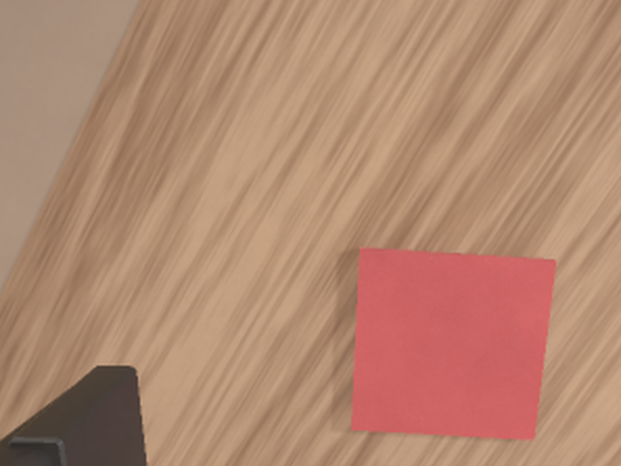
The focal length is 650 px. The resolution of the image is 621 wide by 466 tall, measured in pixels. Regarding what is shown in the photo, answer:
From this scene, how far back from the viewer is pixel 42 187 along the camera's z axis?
0.705ft

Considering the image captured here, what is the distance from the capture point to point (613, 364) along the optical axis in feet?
0.647

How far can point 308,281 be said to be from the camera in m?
0.207

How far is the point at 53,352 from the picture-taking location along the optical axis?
223 millimetres

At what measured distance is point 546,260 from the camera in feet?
0.633

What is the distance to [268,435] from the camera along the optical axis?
0.218m

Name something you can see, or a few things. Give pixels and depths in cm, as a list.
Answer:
- tile [450,343]: 20.0 cm

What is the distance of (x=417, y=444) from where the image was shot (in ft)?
0.693

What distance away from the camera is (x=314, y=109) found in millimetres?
198
